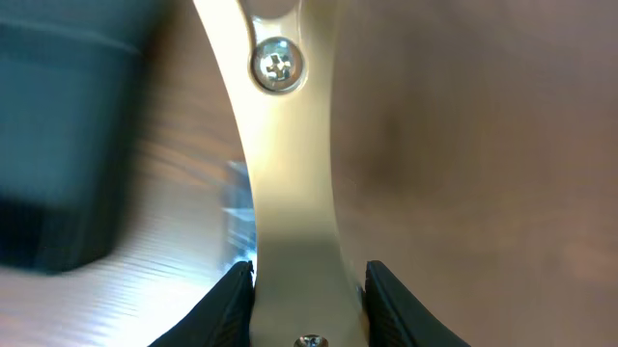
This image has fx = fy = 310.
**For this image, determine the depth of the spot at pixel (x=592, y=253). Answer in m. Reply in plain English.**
Along the camera's viewing axis, the spot at pixel (x=592, y=253) is 0.348 m out.

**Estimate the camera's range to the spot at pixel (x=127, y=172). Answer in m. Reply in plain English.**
Looking through the camera, the spot at pixel (x=127, y=172) is about 0.325 m away.

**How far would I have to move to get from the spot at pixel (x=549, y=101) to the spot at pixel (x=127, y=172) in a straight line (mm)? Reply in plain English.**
The 3D distance between the spot at pixel (x=549, y=101) and the spot at pixel (x=127, y=172) comes to 485 mm.

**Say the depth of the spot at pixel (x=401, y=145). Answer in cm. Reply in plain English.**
Looking through the camera, the spot at pixel (x=401, y=145) is about 34.9 cm away.

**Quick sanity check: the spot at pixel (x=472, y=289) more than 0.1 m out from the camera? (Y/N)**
Y

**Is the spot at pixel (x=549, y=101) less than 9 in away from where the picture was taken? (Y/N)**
N

